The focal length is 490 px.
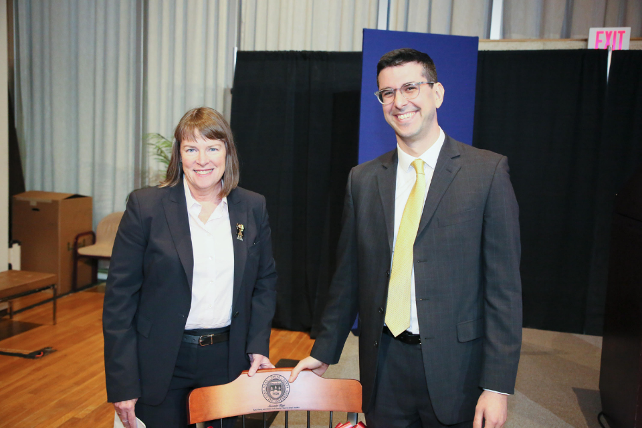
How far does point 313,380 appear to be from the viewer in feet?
5.06

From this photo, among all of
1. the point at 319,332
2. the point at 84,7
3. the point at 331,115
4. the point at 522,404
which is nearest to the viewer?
the point at 319,332

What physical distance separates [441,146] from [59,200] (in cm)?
512

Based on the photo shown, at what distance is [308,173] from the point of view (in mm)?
4738

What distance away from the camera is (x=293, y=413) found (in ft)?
10.5

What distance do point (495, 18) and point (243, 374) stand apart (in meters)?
4.79

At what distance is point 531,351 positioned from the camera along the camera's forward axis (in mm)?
4297

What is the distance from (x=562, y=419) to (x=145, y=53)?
5580mm

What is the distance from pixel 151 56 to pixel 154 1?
64 centimetres

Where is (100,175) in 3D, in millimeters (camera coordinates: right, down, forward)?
(-2764, -482, 6191)

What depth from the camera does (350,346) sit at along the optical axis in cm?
431

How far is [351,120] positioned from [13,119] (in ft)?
14.4

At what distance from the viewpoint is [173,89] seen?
580cm

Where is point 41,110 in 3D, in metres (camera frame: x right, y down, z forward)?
(-3.54, -1.31, 6.27)

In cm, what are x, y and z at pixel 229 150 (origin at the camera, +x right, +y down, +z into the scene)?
(-34, -24, 185)

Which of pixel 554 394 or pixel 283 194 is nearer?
pixel 554 394

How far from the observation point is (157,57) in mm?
5789

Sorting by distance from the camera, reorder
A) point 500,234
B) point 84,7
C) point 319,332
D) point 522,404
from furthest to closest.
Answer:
1. point 84,7
2. point 522,404
3. point 319,332
4. point 500,234

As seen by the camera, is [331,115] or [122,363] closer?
[122,363]

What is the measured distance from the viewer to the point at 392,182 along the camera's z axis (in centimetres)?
161

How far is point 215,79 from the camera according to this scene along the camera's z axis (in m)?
5.64

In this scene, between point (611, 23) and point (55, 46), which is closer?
point (611, 23)

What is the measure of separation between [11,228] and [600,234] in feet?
20.7
